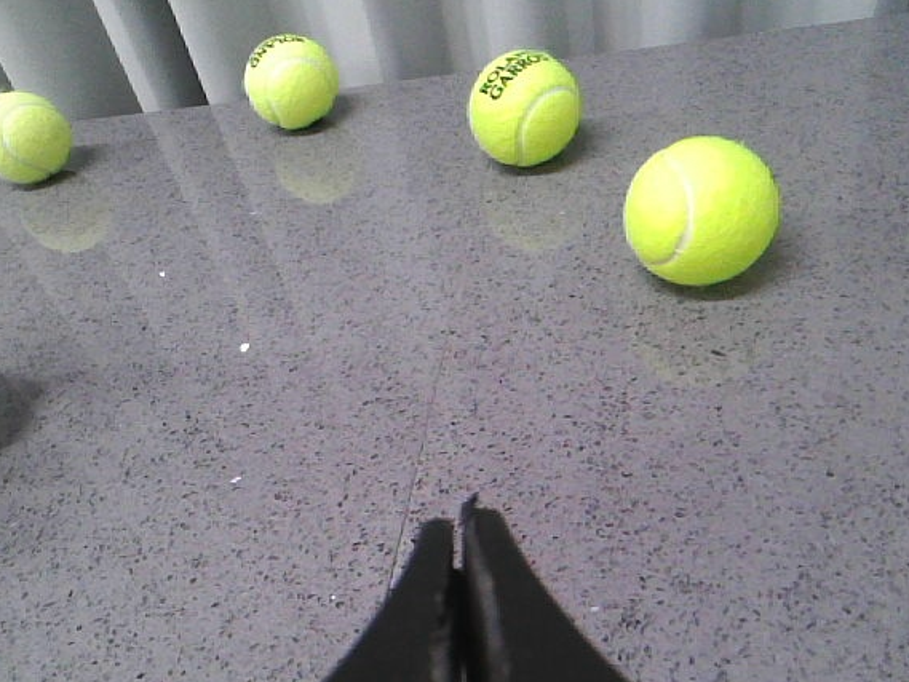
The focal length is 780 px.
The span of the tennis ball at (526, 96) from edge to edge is 0.07 meters.
